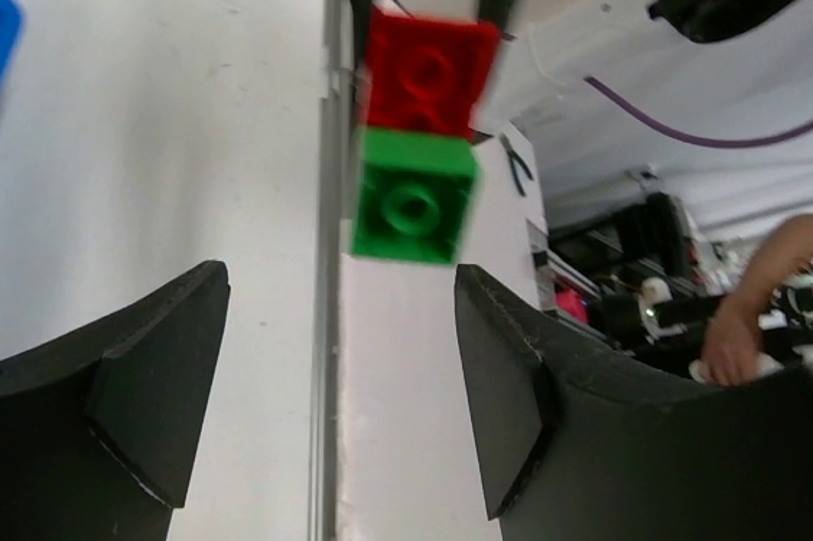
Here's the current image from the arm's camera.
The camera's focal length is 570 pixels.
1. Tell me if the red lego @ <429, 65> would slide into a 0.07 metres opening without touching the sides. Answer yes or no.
yes
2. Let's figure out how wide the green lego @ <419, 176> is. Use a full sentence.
The physical width of the green lego @ <419, 176> comes out to 0.029 metres.
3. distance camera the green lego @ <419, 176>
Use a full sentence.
The distance from the camera to the green lego @ <419, 176> is 0.147 metres.
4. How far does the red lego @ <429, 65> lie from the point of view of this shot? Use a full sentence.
By my estimate, the red lego @ <429, 65> is 0.151 metres from the camera.
